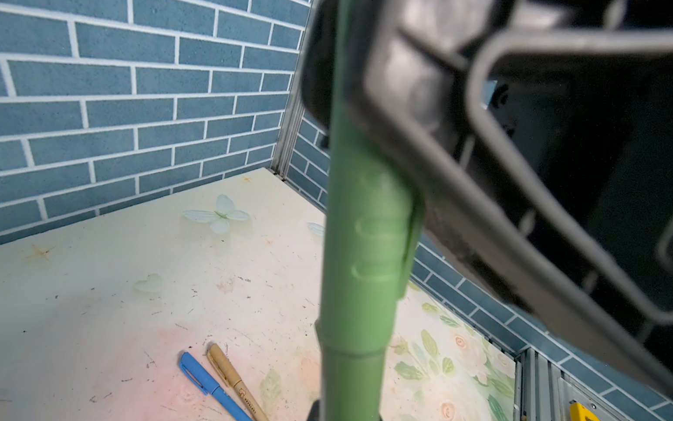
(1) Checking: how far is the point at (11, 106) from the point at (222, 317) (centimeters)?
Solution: 31.7 centimeters.
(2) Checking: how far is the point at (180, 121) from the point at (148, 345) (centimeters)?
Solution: 32.6 centimeters.
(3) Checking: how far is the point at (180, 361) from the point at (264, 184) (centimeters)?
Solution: 40.8 centimeters.
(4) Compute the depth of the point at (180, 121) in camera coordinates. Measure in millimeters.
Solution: 500 millimeters.
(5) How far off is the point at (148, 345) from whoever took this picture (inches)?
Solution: 13.7 inches.
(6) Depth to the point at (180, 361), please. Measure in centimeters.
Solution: 34.6 centimeters.
